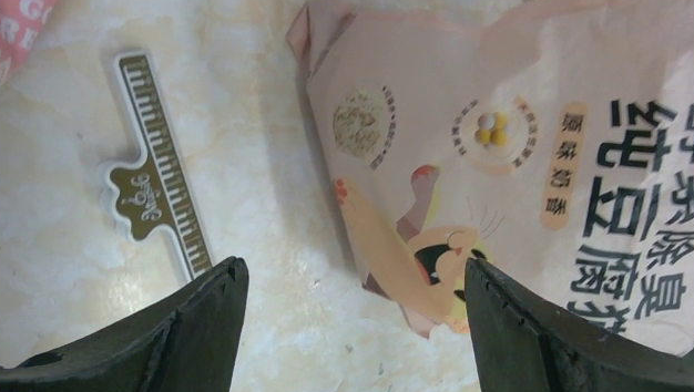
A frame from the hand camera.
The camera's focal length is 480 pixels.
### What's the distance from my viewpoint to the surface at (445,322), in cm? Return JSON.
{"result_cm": 27.0}

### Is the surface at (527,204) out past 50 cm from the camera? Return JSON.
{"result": false}

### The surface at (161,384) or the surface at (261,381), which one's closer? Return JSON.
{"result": "surface at (161,384)"}

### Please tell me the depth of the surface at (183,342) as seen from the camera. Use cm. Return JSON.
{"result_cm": 9.6}

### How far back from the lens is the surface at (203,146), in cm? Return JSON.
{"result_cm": 28.6}

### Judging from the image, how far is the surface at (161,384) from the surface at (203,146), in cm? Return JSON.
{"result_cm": 21.7}

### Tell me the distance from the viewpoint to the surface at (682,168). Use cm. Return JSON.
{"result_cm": 18.6}

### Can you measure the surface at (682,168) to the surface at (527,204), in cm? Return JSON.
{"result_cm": 6.0}

